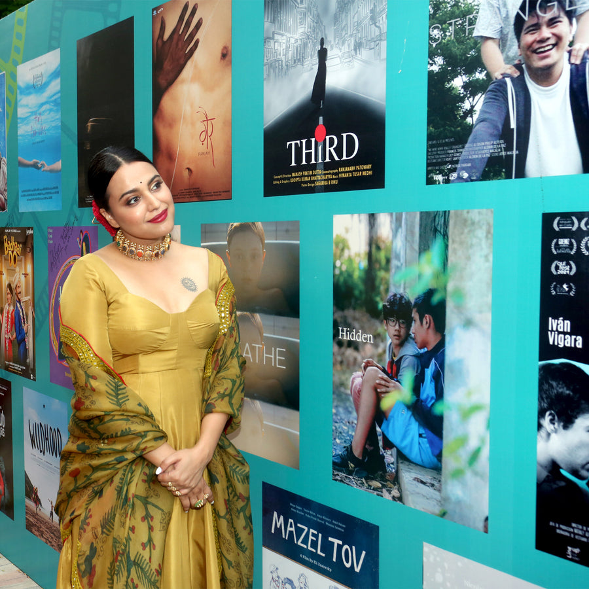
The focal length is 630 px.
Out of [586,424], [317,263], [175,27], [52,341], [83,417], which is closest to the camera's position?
[586,424]

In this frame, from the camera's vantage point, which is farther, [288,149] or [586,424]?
[288,149]

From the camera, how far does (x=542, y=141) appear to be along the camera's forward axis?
133cm

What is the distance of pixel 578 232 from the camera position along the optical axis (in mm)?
1285

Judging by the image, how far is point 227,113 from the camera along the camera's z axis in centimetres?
206

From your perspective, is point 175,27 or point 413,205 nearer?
point 413,205

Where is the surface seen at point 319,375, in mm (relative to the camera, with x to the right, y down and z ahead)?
(72, 238, 1839)

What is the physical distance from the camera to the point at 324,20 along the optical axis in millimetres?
1751

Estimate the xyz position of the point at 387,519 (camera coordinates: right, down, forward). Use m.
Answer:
(0.25, 0.60, 1.69)

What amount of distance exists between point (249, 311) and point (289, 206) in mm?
380

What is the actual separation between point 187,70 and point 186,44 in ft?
0.29

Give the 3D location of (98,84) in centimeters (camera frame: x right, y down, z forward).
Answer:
(-80, -86, 257)

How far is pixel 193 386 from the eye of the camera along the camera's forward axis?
1700 millimetres

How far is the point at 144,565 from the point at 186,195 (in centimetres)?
123

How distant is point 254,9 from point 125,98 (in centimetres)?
75

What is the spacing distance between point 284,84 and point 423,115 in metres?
0.52

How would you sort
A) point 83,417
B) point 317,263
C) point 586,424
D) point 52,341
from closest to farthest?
point 586,424, point 83,417, point 317,263, point 52,341

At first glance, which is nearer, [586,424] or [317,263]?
[586,424]

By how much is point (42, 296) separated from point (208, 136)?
134cm

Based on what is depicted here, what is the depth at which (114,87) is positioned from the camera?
8.19 ft

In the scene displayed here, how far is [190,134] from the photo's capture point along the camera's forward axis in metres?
2.19

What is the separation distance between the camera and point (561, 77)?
130 cm

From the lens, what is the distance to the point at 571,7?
1261 millimetres
